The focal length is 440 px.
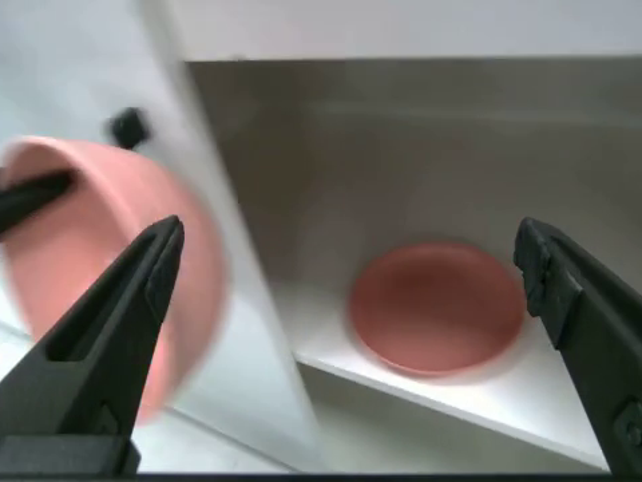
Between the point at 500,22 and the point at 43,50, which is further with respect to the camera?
the point at 43,50

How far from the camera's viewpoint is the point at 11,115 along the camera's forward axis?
333mm

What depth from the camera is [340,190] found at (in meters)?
0.609

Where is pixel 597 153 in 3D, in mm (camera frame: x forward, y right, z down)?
(548, 352, -112)

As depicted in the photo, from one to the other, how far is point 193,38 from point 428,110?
0.547 meters

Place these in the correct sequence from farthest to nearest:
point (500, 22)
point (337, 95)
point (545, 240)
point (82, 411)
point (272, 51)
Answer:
1. point (337, 95)
2. point (272, 51)
3. point (500, 22)
4. point (545, 240)
5. point (82, 411)

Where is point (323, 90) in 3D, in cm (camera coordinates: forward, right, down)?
(76.6, 0.3, -26.5)

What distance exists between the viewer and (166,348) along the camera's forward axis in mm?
168

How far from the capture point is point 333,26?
0.591ft

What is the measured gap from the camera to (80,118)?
296 millimetres

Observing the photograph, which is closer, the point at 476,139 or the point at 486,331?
the point at 486,331

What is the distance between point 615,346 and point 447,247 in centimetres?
37.9

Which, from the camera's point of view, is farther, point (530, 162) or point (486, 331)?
point (530, 162)

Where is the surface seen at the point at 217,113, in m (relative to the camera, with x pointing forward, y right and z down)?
(0.815, -0.196, -0.240)

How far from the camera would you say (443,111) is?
69.0cm

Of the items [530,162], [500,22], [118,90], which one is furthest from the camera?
[530,162]

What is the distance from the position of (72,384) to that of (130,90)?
0.230 m

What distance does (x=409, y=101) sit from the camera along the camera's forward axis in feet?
2.315

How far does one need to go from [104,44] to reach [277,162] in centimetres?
46.0

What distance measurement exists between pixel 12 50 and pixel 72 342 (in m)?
0.286

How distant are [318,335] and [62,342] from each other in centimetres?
37.6

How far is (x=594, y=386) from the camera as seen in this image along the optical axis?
3.45 inches

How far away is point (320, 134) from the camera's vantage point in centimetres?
72.4
